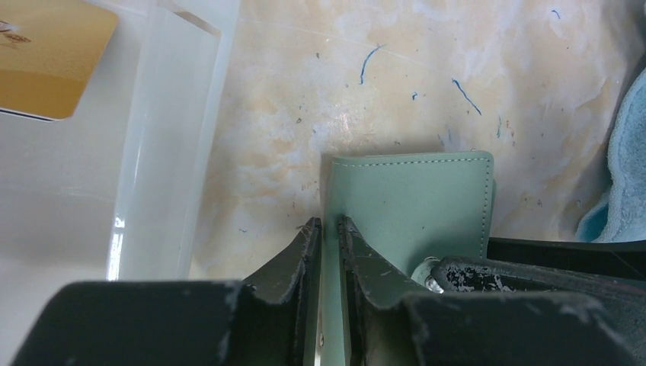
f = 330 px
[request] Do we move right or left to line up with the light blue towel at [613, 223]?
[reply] right
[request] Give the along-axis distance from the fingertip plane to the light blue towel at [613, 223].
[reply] 16 millimetres
